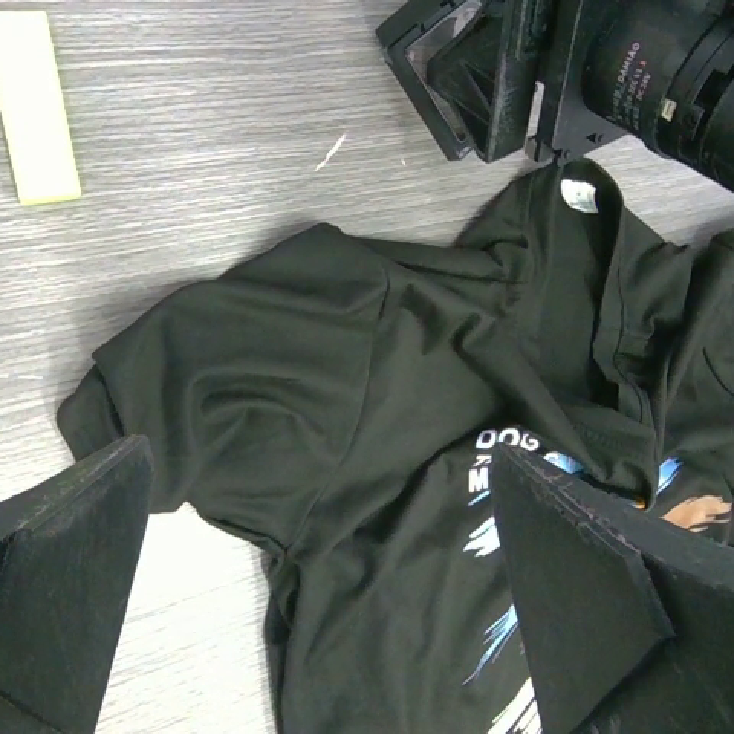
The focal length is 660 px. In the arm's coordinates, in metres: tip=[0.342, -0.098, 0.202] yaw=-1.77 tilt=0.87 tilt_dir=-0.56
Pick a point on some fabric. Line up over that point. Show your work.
Fabric: at (328, 378)
Going straight down, the gripper lands at: (191, 389)
Gap right in the image: about 0.071 m
Gap up in the image: about 0.000 m
Image right, in the arm's axes = (cos(yaw), sin(yaw)) = (cos(-1.77), sin(-1.77)) = (-0.198, -0.980)
Image up, in the arm's axes = (-sin(yaw), cos(yaw)) = (0.980, -0.198)
Move = gap right * image right + gap up * image up = 0.071 * (-0.198, -0.980) + 0.000 * (0.980, -0.198) = (-0.014, -0.070) m
Goal = tip + move = (0.342, -0.098) + (-0.014, -0.070) = (0.328, -0.168) m
Length of the move = sqrt((-0.014)^2 + (-0.070)^2) = 0.071 m
Lined up to begin with (within 0.02 m)? 0.071 >= 0.02, so no
